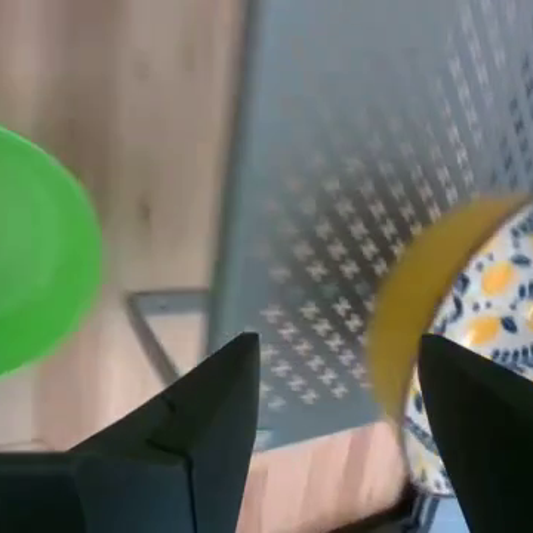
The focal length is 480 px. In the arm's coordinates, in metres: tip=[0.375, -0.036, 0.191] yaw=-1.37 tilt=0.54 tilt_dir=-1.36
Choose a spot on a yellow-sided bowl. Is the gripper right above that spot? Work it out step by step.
Yellow-sided bowl: at (514, 324)
Going straight down, the gripper lands at: (219, 266)
Gap right in the image ≈ 0.127 m
Gap up in the image ≈ -0.041 m
Image right, in the arm's axes = (cos(yaw), sin(yaw)) = (cos(-1.37), sin(-1.37)) = (0.199, -0.980)
Image up, in the arm's axes = (-sin(yaw), cos(yaw)) = (0.980, 0.199)
Move = gap right × image right + gap up × image up = 0.127 × (0.199, -0.980) + (-0.041) × (0.980, 0.199) = (-0.015, -0.133) m
Goal = tip + move = (0.375, -0.036) + (-0.015, -0.133) = (0.360, -0.169) m
Distance to move = √((-0.015)² + (-0.133)²) = 0.134 m
Lined up (within 0.02 m)? 0.134 ≥ 0.02, so no
